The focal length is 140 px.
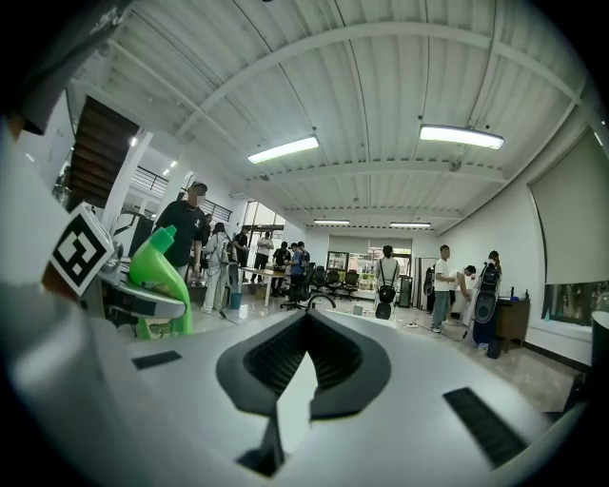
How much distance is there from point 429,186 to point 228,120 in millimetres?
3957

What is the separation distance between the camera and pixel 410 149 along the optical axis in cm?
172.4

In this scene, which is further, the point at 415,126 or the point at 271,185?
the point at 271,185

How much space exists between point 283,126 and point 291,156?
0.68 meters

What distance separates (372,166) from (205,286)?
376.6cm

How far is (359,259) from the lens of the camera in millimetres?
5024

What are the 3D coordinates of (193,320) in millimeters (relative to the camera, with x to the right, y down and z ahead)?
(-1665, 1172, 1663)

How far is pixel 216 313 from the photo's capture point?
2134mm

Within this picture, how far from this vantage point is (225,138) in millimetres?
2034

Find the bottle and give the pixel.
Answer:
(160, 282)

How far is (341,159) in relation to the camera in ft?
7.68

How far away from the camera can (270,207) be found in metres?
4.46

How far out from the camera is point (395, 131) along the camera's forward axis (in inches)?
59.61

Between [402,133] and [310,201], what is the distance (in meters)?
2.97

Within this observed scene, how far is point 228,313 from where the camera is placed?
2280mm

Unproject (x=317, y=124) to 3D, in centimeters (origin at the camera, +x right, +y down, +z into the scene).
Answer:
(16.7, -166.2, 169.7)

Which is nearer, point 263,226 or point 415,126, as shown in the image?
point 415,126

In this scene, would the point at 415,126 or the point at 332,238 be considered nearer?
the point at 415,126
